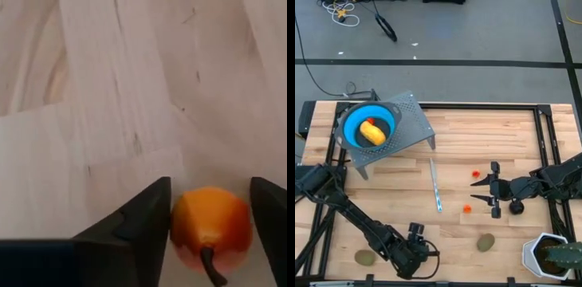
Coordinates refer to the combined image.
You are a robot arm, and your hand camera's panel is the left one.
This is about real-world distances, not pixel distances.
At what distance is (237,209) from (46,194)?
0.08 meters

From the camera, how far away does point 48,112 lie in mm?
131

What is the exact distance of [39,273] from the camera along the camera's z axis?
38 millimetres

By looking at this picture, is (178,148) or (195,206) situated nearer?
(195,206)

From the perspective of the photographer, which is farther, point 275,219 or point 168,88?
point 168,88

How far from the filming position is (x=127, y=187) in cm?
11.6

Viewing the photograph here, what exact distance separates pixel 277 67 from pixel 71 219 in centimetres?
11.5

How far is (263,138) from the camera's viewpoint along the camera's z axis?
0.10 meters

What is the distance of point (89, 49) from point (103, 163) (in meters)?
0.06

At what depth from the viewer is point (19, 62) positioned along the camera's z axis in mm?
139

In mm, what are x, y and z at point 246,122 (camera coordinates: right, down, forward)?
(45, -9, 108)

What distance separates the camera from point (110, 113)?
123 mm

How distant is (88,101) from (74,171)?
33 mm

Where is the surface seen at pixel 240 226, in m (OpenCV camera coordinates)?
(0.034, 0.029, 0.087)

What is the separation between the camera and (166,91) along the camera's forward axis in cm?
11.9

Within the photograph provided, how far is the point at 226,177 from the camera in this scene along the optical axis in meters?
0.11
